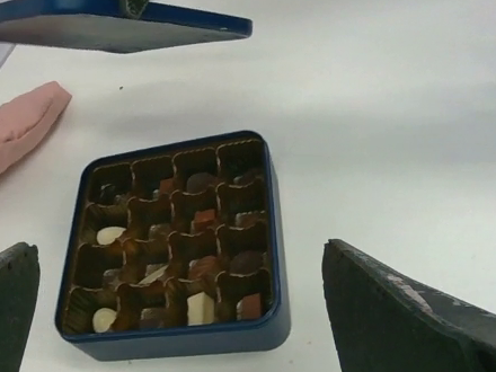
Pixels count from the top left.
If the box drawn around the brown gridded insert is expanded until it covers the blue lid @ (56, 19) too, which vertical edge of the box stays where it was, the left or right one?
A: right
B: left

A

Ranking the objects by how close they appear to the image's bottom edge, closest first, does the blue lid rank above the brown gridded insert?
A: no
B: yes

A

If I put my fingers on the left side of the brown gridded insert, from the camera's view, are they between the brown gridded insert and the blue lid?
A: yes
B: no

A

